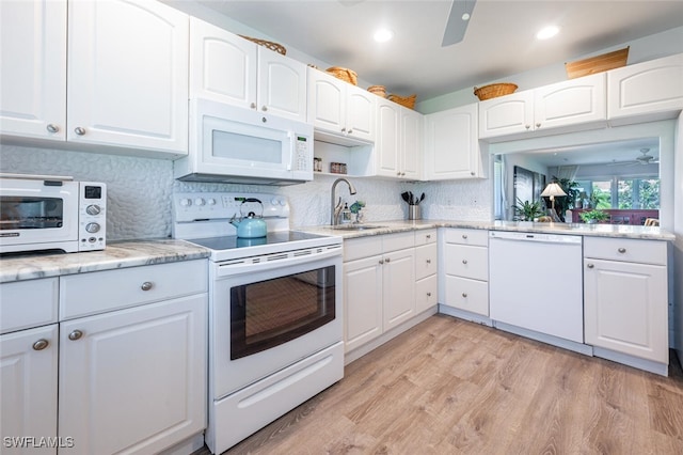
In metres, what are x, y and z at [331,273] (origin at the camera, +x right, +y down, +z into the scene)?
(-0.06, 0.28, 1.82)

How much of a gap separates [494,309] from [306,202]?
1.92 m

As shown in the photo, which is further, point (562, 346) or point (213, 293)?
point (562, 346)

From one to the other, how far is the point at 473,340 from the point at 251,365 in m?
1.88

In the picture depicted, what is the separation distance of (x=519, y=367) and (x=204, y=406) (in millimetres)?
1987

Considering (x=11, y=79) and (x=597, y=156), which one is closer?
(x=11, y=79)

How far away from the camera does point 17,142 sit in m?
1.34

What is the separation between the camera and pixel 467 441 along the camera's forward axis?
1435mm

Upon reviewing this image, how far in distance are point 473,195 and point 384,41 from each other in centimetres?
190

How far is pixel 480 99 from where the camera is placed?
3.05m

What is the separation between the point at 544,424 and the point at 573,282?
1149 mm

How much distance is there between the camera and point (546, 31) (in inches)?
90.4

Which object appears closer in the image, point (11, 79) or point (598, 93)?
point (11, 79)

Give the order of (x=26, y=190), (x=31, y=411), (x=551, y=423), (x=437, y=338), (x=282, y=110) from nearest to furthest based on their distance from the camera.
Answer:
(x=31, y=411) → (x=26, y=190) → (x=551, y=423) → (x=282, y=110) → (x=437, y=338)

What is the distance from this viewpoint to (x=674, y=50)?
7.48ft

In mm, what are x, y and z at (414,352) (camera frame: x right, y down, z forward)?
(561, 962, 2291)

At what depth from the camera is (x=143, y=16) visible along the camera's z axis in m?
1.46

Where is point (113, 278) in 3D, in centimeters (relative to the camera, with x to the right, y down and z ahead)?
(-85, 19, 111)

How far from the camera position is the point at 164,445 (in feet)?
4.11

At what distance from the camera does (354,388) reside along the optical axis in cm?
185

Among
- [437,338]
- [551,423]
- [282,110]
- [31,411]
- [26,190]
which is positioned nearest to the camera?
[31,411]

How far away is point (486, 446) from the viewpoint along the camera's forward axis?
140cm

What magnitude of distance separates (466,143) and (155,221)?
2.88 metres
